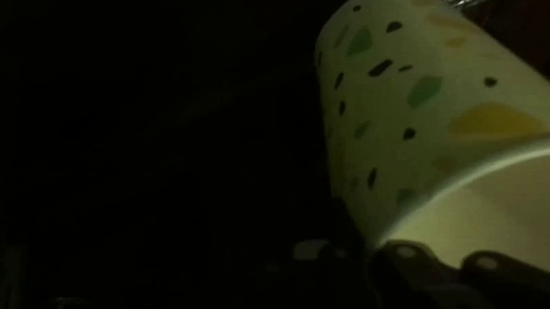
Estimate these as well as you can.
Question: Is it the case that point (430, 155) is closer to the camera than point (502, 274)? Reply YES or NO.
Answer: NO.

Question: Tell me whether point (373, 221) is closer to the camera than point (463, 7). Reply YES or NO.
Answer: YES.

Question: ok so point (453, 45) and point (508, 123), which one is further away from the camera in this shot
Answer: Point (453, 45).

